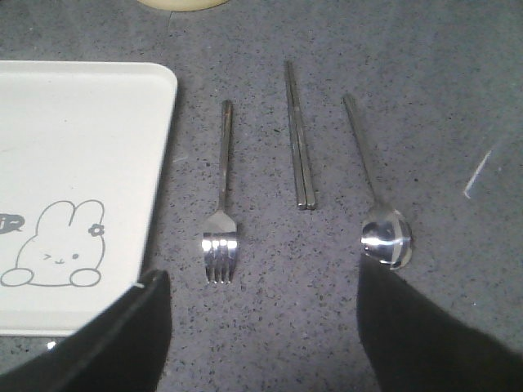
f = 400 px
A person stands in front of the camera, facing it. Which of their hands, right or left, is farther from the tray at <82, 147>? left
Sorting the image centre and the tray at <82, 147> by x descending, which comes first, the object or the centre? the centre
